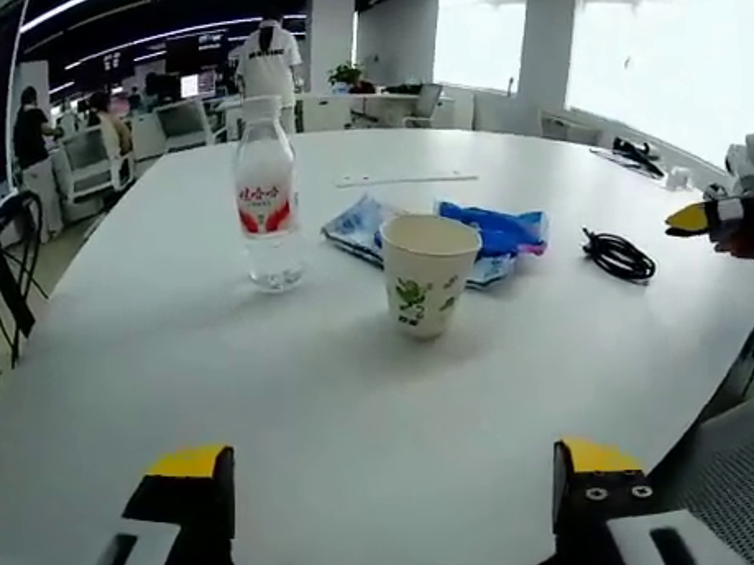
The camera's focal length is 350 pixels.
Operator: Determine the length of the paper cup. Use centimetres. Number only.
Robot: 9.6
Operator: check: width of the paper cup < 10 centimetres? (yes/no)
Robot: yes
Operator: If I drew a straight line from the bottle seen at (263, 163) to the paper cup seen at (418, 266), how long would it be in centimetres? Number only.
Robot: 14.5
